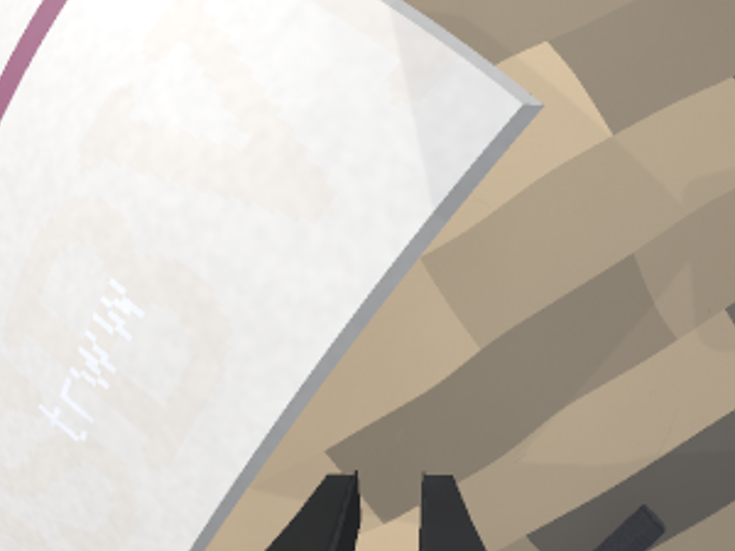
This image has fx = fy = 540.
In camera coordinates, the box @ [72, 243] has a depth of 0.026 m.
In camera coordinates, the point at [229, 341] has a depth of 0.026 m.
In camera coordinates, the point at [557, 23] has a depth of 0.095 m.
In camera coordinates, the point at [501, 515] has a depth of 0.110 m.
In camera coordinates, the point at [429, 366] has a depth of 0.107 m.
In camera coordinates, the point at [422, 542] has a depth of 0.077 m.
